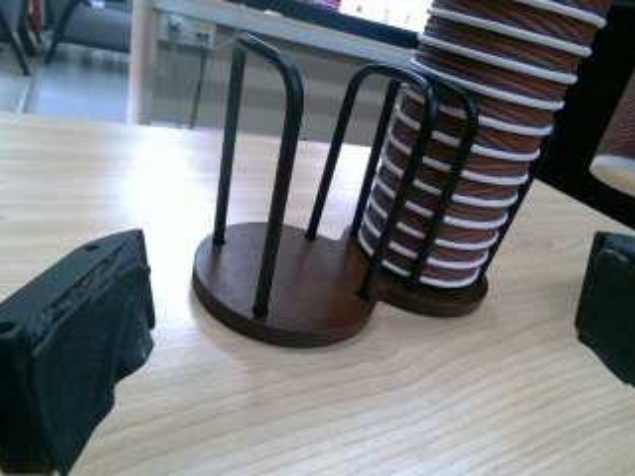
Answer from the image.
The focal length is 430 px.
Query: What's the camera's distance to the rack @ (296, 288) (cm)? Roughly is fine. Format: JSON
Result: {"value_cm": 24}
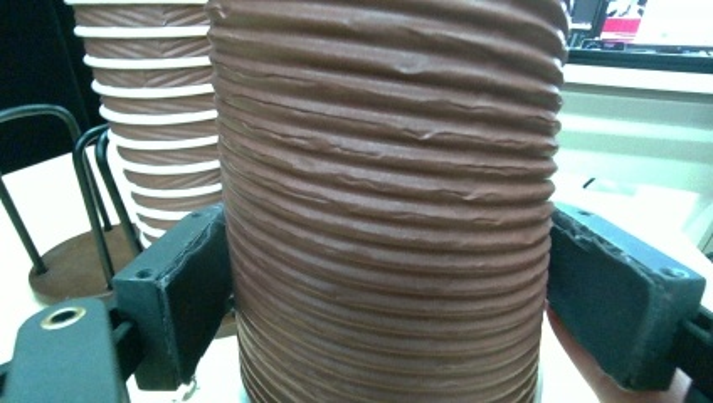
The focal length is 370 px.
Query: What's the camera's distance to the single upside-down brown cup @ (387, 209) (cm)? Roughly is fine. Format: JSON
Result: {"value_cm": 5}
